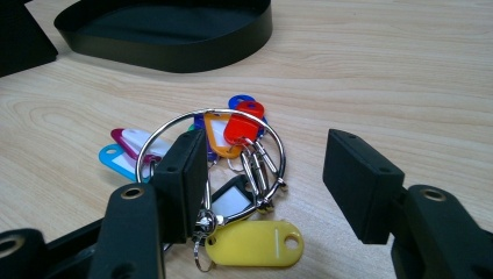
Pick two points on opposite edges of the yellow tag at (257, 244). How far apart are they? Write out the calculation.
Real span ≈ 4.7 cm
Opposite edges: (206, 244), (302, 244)
Span in the image = 302 - 206 = 96 px
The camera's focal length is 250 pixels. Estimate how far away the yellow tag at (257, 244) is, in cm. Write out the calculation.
Depth = focal length × real span / span in the image = 250 × 4.7 / 96 = 12.2 cm
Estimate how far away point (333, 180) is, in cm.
9.5
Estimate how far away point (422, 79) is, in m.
0.193
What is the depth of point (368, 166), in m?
0.073
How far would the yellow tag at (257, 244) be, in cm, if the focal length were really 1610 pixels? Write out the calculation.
Depth = focal length × real span / span in the image = 1610 × 4.7 / 96 = 78.8 cm
